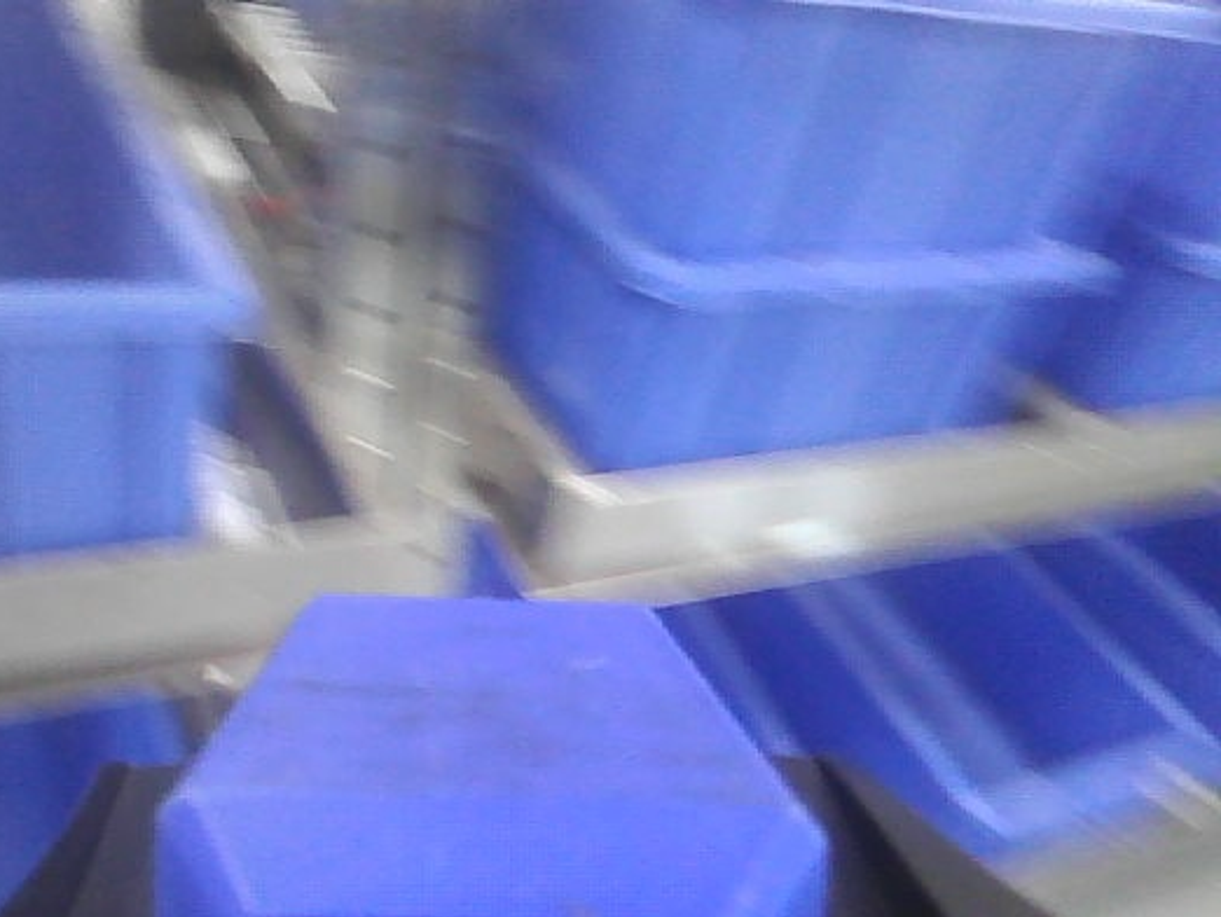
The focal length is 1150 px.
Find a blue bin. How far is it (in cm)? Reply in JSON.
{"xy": [485, 866], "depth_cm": 7.6}
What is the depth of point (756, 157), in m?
0.66
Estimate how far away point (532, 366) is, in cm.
82.9
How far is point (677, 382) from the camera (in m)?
0.74
